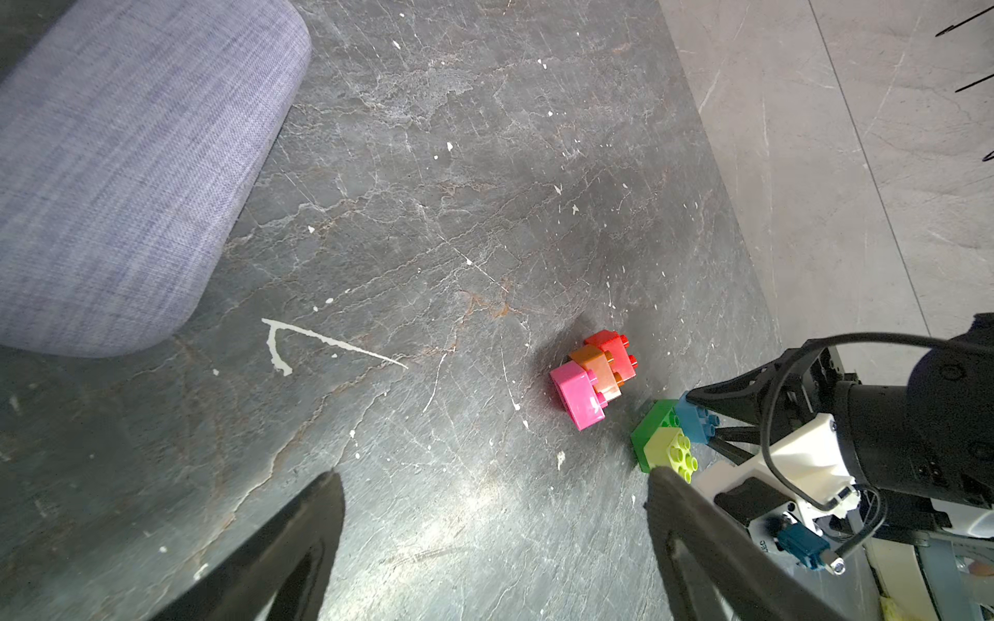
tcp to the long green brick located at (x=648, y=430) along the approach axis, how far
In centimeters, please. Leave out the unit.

15.1

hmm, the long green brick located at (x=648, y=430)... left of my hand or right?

right

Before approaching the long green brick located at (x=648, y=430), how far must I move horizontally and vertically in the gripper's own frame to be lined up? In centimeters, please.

right by 12.9 and down by 13.7

